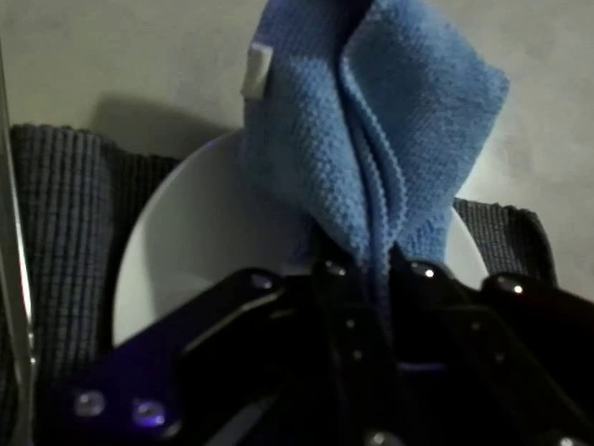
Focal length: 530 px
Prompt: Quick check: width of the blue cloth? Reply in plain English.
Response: My estimate is 7.9 cm.

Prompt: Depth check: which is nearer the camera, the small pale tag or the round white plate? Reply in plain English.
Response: The small pale tag, I think.

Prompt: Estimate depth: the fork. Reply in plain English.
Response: Looks like 15.0 cm.

